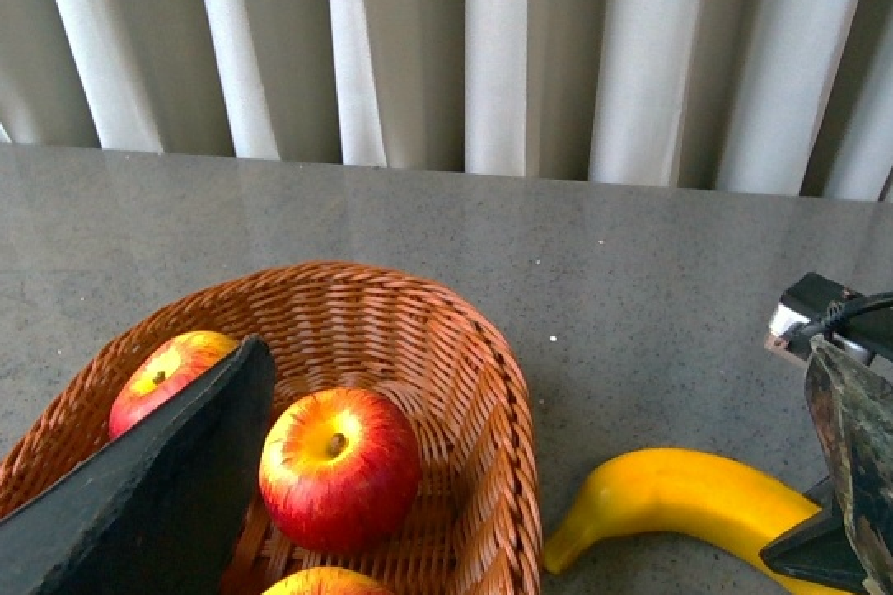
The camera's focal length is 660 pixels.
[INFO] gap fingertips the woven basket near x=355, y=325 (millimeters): 327
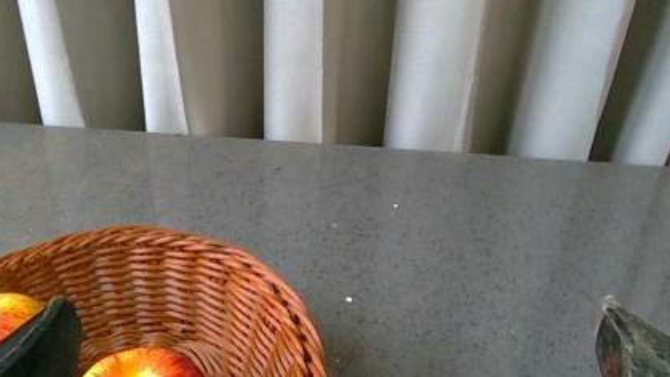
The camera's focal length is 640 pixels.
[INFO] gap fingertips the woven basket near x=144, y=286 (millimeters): 330
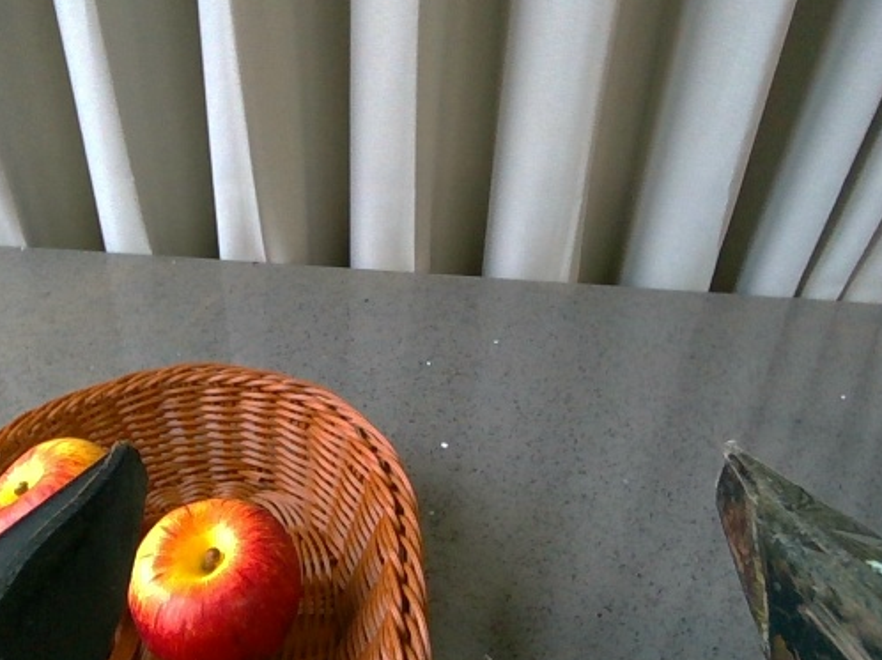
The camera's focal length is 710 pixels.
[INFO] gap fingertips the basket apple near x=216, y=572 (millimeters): 206
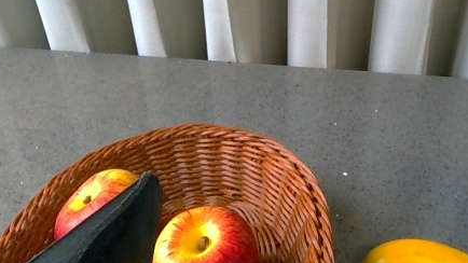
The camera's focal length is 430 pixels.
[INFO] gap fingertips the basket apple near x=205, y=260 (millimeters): 202
